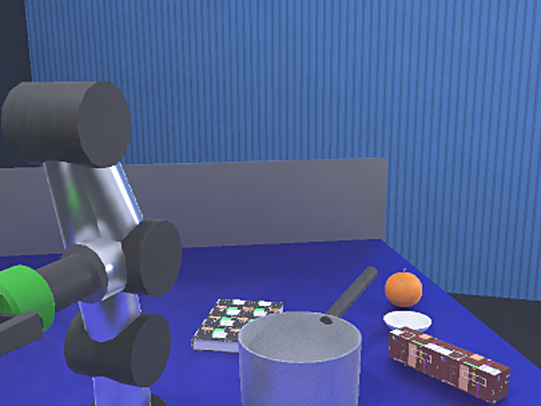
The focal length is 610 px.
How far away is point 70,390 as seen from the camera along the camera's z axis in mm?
882

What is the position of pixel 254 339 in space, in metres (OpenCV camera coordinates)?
(-0.024, 0.202, 0.896)

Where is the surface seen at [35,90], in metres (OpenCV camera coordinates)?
(-0.233, -0.111, 0.608)

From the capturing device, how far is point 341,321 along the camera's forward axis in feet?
2.927

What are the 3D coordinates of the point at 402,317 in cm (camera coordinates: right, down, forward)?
(24.1, 20.9, 111.3)

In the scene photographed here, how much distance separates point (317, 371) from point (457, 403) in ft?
0.733

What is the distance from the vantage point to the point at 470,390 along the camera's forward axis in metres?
0.863

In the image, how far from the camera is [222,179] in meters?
1.597

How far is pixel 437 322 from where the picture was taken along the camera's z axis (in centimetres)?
111.9

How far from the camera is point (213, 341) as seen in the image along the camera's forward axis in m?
1.005

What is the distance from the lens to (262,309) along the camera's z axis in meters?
1.133

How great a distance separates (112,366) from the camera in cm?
69.5

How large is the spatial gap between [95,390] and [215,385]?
0.212m

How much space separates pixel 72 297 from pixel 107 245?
0.071 metres

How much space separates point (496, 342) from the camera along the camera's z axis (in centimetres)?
103.3
